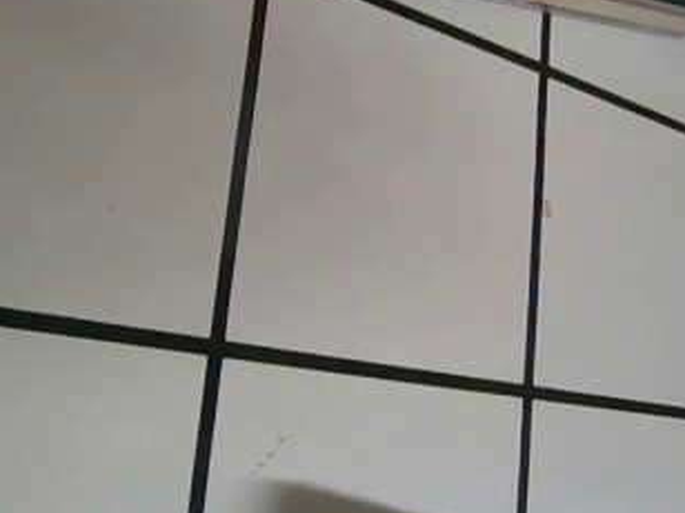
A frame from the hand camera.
Please compute the straight-line distance between pixel (3, 500) and pixel (568, 476). Measure in inches.
6.3 inches

In terms of distance to the camera, which is greater: pixel (568, 476) or pixel (154, 303)?
pixel (568, 476)

Which object has the greater depth, pixel (523, 305) or pixel (210, 196)?
pixel (523, 305)

Can you tell me which is farther away, pixel (528, 107) or pixel (3, 500)?
pixel (528, 107)

